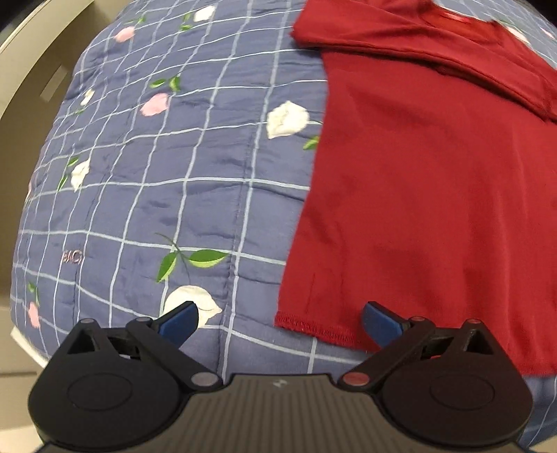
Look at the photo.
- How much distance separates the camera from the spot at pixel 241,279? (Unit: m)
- Close to 0.204 m.
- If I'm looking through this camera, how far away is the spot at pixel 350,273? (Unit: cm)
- Close to 17.7 cm.
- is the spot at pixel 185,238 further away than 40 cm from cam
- no
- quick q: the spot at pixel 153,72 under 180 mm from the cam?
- no
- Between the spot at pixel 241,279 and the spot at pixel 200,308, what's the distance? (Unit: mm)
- 44 mm
